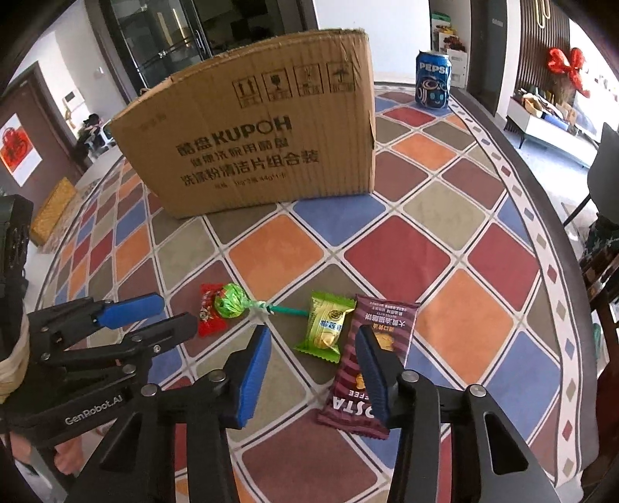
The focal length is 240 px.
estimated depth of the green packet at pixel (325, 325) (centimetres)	15
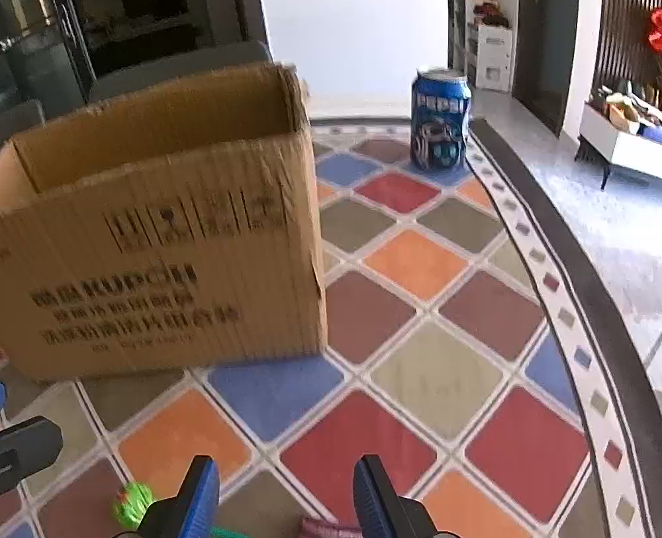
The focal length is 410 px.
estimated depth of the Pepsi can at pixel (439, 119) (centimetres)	39
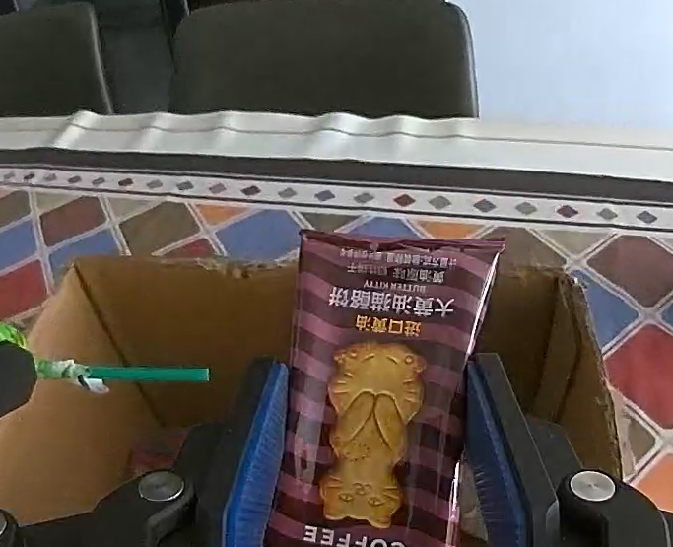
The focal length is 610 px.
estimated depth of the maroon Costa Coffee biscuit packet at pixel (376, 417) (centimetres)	12
